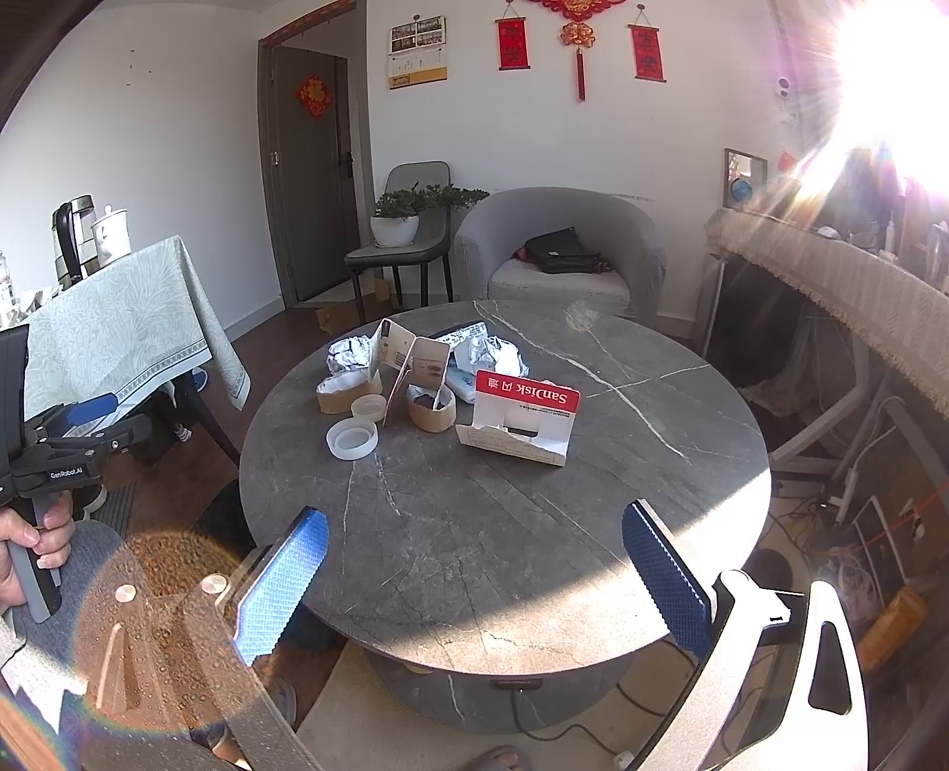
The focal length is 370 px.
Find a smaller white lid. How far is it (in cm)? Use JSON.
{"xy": [368, 408], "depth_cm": 30.6}
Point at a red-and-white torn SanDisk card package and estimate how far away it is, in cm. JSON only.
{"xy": [521, 416], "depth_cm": 26.5}
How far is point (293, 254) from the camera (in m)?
2.198
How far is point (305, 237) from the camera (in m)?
2.244
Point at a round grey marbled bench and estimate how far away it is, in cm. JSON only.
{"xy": [534, 522], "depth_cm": 20.6}
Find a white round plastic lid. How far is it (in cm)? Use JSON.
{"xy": [352, 439], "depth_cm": 27.4}
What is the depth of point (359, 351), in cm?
34.0
